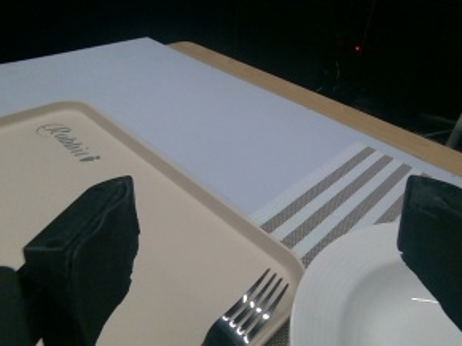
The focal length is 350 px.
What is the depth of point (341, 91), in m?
2.044
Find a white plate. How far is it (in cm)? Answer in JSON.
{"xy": [370, 321], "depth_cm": 21.9}
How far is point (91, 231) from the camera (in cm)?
6.7
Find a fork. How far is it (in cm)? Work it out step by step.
Pixel: (238, 326)
Edge pixels: (224, 314), (250, 340)
Size in the image = √((250 - 224)² + (340 - 314)²) = 37 px
True size ≈ 2.3 cm
Depth = focal length × true size / size in the image = 350 × 2.3 / 37 = 21.8 cm
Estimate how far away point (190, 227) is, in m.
0.290
